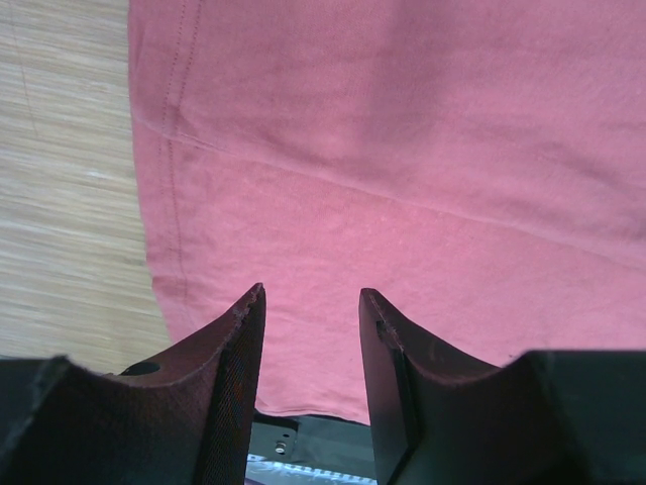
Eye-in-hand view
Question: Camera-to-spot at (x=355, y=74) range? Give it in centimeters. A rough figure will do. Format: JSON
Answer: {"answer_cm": 17}

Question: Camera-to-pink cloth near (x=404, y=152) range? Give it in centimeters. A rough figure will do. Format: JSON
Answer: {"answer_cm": 19}

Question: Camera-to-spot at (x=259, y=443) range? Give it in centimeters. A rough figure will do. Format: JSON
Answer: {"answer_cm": 39}

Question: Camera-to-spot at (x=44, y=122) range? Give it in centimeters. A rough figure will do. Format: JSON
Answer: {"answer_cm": 20}

